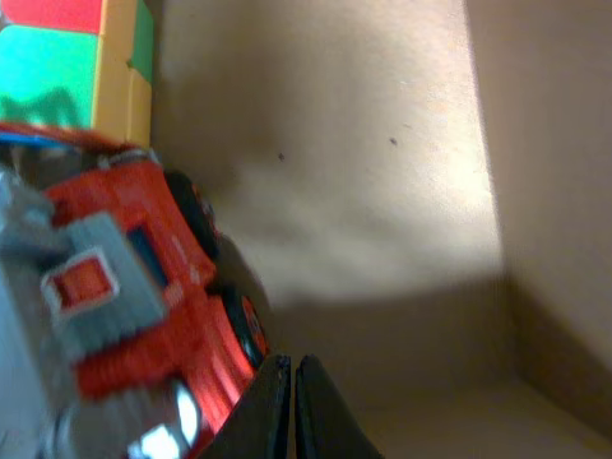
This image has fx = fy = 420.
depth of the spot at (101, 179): 10.9 cm
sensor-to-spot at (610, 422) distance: 12.7 cm
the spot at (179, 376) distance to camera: 10.8 cm
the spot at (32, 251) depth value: 8.0 cm
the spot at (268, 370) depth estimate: 8.3 cm
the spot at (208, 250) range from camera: 12.8 cm
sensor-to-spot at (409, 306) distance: 16.7 cm
